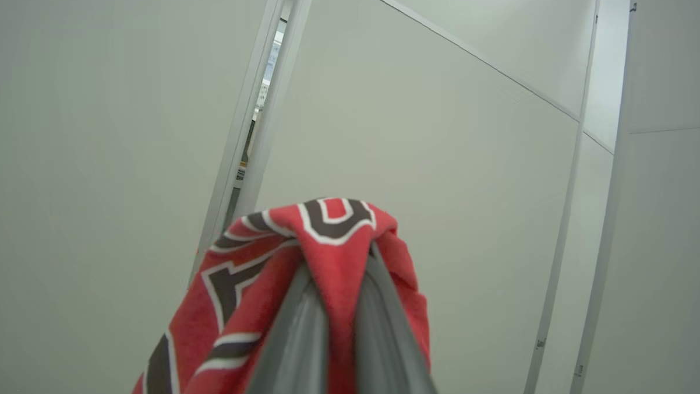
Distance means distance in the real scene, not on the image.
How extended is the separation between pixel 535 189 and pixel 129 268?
1036mm

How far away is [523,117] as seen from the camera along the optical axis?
82.7 cm

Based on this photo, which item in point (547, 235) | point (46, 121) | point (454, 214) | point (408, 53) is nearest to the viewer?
point (46, 121)

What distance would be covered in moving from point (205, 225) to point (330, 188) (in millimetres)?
248

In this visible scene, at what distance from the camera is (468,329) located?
0.794 meters

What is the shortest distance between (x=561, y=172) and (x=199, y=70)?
1058 mm

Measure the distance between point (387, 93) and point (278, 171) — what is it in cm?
29.9

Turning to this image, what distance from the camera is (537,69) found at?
84.0cm

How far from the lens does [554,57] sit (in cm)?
87.1

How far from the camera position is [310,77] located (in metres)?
0.564

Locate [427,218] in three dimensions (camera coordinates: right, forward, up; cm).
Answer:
(19.0, 71.1, -5.5)

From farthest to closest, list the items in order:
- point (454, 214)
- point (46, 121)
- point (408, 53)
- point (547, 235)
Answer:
point (547, 235)
point (454, 214)
point (408, 53)
point (46, 121)

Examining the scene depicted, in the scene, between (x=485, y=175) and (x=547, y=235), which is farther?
(x=547, y=235)

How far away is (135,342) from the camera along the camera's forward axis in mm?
460

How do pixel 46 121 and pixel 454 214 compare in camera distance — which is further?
pixel 454 214

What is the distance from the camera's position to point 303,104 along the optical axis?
0.563 m

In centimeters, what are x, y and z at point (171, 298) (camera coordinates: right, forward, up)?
(-31.3, 48.3, -17.7)

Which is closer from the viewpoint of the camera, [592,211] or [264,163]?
[264,163]

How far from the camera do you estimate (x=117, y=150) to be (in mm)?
439

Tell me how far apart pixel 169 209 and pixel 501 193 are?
81.5 cm

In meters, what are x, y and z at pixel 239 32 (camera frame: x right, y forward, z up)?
(-0.203, 0.511, 0.299)

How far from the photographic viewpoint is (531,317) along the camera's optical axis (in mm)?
908

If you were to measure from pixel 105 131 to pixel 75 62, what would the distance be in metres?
0.109
